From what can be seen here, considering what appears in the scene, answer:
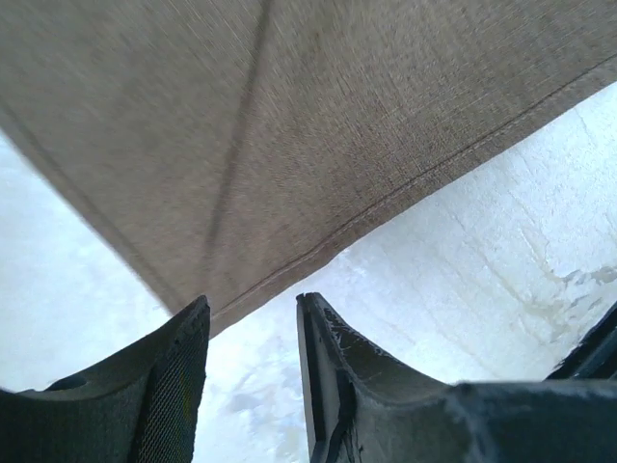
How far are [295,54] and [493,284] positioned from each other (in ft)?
0.547

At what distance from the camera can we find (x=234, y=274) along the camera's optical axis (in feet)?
0.732

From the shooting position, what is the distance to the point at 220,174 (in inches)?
7.95

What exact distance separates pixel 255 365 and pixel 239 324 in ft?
0.098

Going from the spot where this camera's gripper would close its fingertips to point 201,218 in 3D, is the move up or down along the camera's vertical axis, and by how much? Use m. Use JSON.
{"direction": "up", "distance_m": 0.033}

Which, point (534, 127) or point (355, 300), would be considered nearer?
point (534, 127)

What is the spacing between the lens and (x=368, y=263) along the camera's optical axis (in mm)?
231

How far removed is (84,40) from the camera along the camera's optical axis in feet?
0.577

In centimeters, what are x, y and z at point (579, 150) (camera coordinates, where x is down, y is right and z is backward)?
(-4.1, 13.9, -22.1)

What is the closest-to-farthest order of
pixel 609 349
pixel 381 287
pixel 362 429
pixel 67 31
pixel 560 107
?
pixel 362 429 < pixel 67 31 < pixel 560 107 < pixel 381 287 < pixel 609 349

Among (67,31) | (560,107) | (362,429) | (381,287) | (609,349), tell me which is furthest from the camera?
(609,349)

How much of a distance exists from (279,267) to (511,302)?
5.53 inches

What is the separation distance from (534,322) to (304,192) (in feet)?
0.539

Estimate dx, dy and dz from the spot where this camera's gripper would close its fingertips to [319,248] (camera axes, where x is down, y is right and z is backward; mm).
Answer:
(-17, 23, -74)

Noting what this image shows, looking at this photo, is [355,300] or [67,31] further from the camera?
[355,300]

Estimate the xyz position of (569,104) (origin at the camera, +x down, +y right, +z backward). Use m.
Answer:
(-0.059, 0.122, -0.201)

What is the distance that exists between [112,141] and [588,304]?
28.2 centimetres

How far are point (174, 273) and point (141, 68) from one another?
0.103 metres

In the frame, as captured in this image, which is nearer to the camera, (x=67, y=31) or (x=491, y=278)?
(x=67, y=31)

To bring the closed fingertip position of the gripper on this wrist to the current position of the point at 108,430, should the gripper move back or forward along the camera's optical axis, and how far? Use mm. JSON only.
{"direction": "back", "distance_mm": 92}

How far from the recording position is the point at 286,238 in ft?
0.713

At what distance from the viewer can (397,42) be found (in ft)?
0.622

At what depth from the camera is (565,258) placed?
0.797ft

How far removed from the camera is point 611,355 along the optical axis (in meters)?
0.268

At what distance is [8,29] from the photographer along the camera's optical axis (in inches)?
6.77

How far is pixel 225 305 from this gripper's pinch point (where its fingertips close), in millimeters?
89

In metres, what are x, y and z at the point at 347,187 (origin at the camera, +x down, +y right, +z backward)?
(-0.022, 0.019, -0.208)
